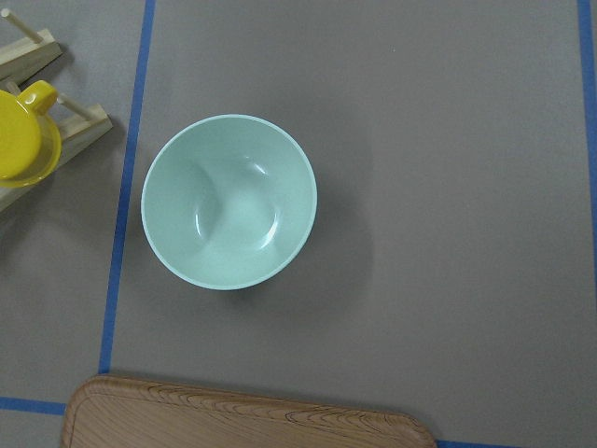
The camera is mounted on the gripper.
depth to the green bowl: 37.5 cm.
the green bowl width: 13.4 cm.
